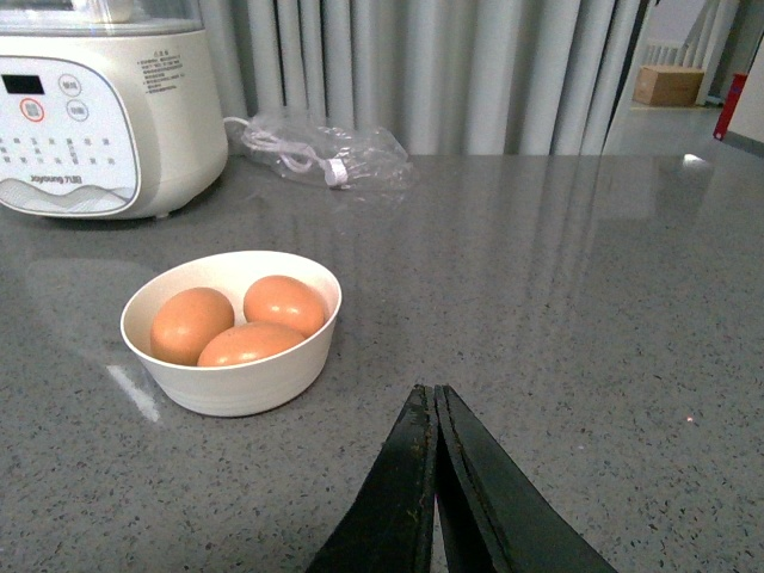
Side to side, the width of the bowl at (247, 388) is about 10.6 cm.
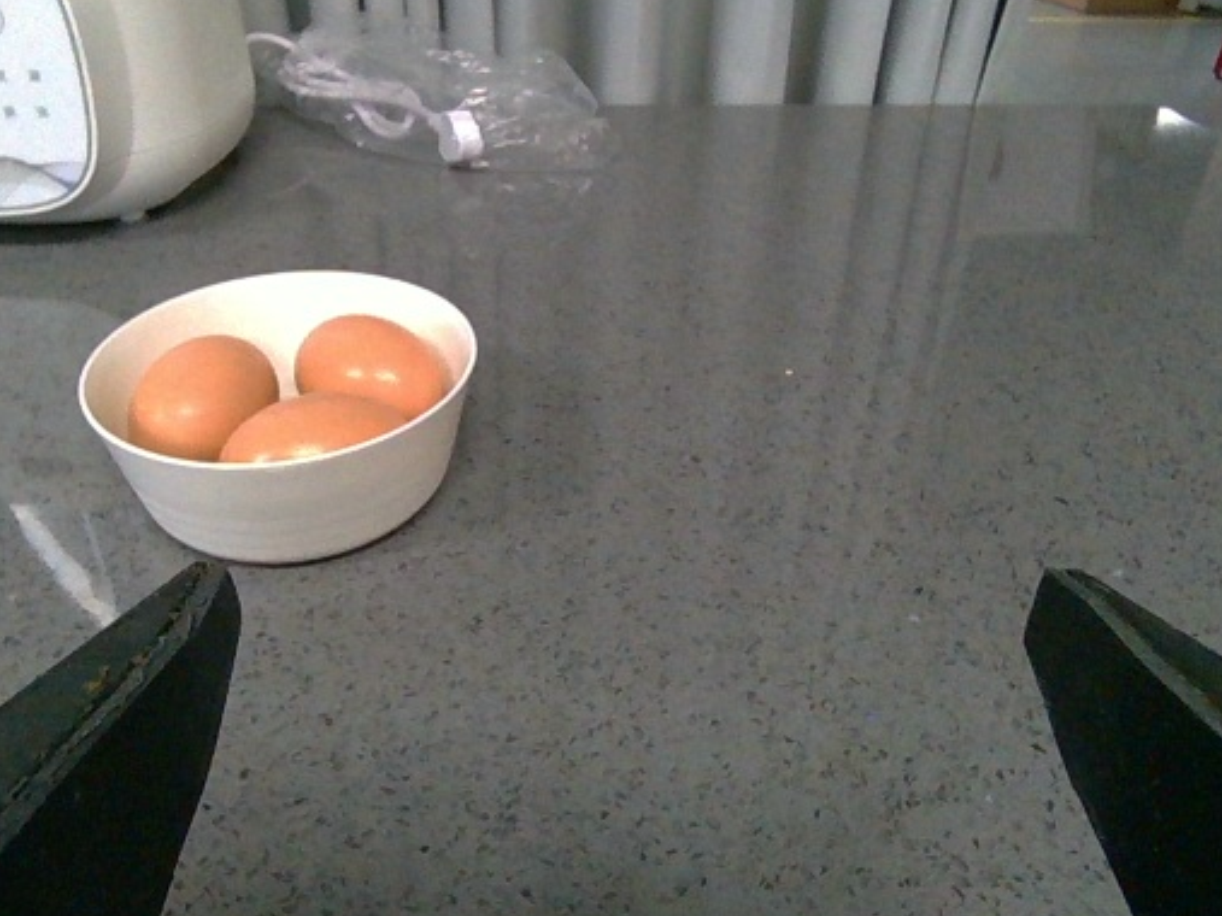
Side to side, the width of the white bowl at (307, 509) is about 10.4 cm.
